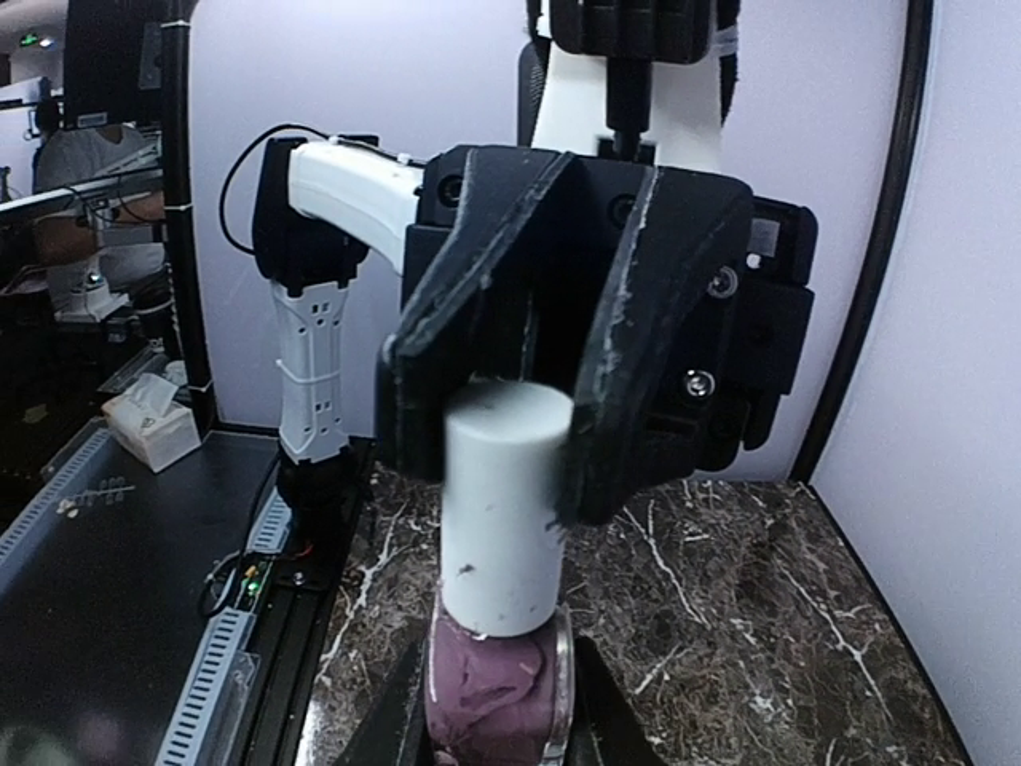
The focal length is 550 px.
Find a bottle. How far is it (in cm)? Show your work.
Location: (500, 591)
Edge pixels: (443, 507), (556, 513)
Apparent span = √((556 − 443)² + (513 − 507)²) = 113 px
True span ≈ 1.4 cm
Distance from the camera = focal length × true span ÷ apparent span = 550 × 1.4 ÷ 113 = 6.8 cm
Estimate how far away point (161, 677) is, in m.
0.421
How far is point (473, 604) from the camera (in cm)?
6.7
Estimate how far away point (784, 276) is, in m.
0.122
